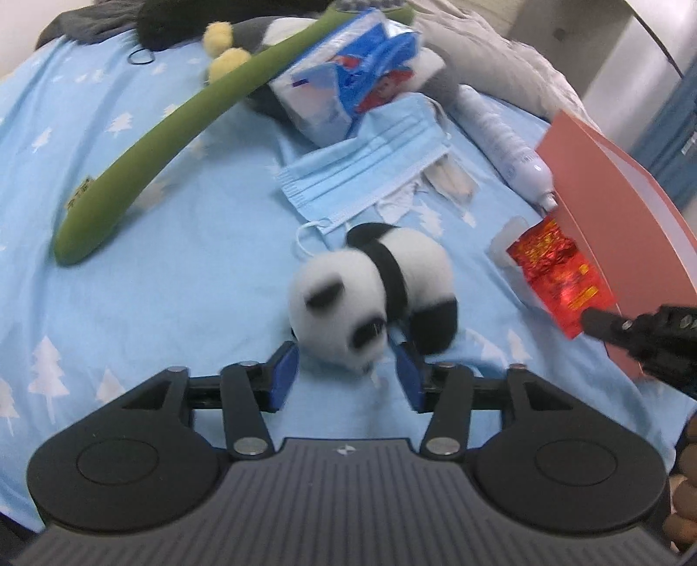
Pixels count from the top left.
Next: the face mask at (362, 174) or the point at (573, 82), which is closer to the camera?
the face mask at (362, 174)
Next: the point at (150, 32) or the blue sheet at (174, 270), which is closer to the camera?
the blue sheet at (174, 270)
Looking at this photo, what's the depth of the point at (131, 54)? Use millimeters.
339mm
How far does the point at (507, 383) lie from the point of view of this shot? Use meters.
0.086m
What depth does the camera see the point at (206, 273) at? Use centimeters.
19.1cm
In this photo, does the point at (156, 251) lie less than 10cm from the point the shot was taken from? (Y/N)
N
